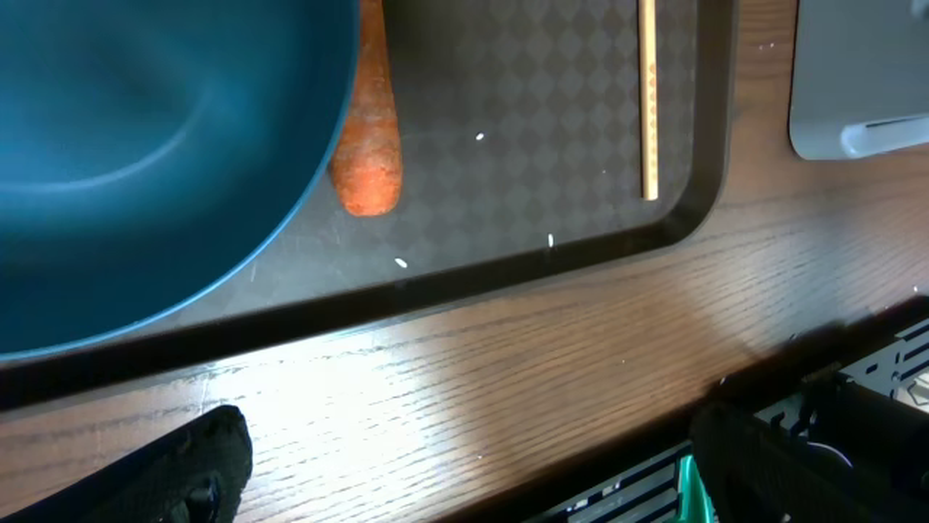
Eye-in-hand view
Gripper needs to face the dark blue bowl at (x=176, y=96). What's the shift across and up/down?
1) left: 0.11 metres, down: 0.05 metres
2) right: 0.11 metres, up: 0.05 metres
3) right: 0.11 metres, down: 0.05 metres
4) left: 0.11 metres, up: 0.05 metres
4) left: 0.11 metres, up: 0.05 metres
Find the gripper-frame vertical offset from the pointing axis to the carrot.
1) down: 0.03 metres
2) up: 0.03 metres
2) up: 0.03 metres
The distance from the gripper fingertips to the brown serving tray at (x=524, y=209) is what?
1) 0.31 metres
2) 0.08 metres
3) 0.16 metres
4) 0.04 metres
3) 0.16 metres
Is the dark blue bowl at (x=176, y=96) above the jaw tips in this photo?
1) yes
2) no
1) yes
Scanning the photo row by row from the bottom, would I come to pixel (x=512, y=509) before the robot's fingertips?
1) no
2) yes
2) yes
